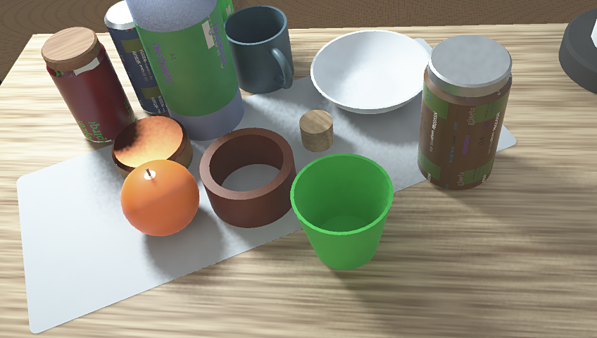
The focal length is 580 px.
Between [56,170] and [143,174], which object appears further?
[56,170]

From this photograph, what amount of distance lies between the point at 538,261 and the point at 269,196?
25.7cm

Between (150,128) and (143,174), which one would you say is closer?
(143,174)

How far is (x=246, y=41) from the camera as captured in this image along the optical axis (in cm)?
74.3

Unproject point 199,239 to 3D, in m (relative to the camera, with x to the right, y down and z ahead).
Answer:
(-0.101, 0.071, 0.590)

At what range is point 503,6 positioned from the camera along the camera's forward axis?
2167 millimetres

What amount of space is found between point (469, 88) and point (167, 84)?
12.34 inches

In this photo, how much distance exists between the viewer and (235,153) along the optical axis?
0.627 meters

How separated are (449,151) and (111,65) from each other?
0.378m

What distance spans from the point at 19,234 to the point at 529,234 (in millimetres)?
523

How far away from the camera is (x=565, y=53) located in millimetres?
674

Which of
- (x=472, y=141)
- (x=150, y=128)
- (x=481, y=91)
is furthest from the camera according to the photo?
(x=150, y=128)

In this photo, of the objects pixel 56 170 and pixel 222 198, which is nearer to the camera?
pixel 222 198

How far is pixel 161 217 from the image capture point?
1.806 feet

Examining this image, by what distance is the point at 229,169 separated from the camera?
0.636 m

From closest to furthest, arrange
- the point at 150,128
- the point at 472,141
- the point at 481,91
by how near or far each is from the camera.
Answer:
the point at 481,91, the point at 472,141, the point at 150,128

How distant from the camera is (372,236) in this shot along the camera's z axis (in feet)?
1.645

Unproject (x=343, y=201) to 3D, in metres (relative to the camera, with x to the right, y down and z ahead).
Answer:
(0.044, 0.032, 0.573)

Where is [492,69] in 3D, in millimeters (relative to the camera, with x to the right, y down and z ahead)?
(165, -85, 494)

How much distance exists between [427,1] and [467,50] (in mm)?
1844

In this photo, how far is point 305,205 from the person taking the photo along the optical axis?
0.543m

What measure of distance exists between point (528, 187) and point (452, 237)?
0.331ft

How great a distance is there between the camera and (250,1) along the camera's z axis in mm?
2367
